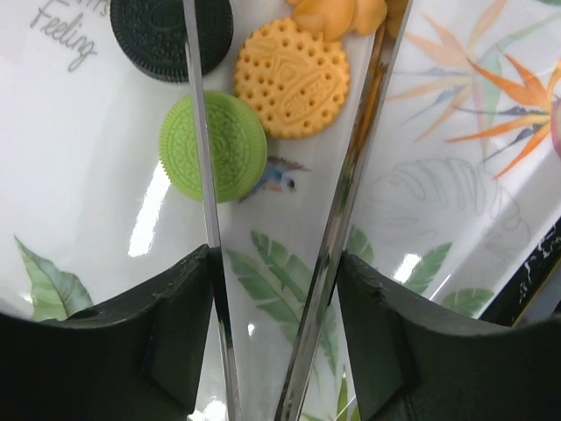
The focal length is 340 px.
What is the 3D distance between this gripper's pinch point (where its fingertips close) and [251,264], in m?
0.014

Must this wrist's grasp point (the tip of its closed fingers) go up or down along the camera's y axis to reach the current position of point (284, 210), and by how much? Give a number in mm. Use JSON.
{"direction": "up", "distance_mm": 21}

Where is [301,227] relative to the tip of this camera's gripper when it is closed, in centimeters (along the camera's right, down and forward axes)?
(1.1, -1.3, 0.4)

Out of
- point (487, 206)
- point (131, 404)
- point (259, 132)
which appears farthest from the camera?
point (487, 206)

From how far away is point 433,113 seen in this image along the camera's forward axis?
15.0 cm

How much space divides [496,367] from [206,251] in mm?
109

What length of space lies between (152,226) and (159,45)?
74 millimetres

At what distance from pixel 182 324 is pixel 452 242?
0.410 ft

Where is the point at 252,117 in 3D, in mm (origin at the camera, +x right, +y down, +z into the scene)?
(-11, -38, 135)

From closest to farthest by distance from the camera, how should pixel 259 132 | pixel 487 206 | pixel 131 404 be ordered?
1. pixel 131 404
2. pixel 259 132
3. pixel 487 206

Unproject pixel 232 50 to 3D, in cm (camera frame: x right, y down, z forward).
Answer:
(-2.0, -6.8, 14.2)

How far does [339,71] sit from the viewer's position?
13.5 centimetres

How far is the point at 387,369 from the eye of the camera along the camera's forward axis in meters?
0.082

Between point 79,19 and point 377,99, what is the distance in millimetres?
128

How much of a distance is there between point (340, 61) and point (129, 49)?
3.23 inches

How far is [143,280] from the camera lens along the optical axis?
6.08 inches

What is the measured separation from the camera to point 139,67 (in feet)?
0.439

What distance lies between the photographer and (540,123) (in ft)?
0.502

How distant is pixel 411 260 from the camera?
158mm

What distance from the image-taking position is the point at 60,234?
15.0 centimetres

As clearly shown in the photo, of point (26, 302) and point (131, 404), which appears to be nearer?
point (131, 404)

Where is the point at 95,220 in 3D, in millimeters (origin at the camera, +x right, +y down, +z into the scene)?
(-82, 3, 150)

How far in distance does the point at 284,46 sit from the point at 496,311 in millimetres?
158

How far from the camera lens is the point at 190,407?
0.353 ft

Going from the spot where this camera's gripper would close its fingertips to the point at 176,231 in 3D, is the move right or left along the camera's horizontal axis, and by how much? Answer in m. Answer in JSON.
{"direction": "left", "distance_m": 0.045}

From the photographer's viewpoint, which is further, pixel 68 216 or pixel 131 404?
pixel 68 216

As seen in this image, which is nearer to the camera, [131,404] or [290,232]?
[131,404]
